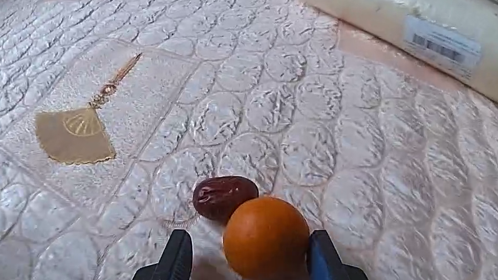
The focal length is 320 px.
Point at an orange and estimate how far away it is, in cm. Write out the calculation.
Location: (266, 234)
Opposite edges: (225, 227), (305, 251)
Apparent span = sqrt((305 - 225)**2 + (251 - 227)**2) = 84 px
Physical span ~ 3.0 cm
Distance from the camera = focal length * physical span / apparent span = 320 * 3.0 / 84 = 11.4 cm
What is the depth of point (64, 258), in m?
0.126
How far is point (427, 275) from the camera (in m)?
0.120
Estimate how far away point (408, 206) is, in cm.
14.3
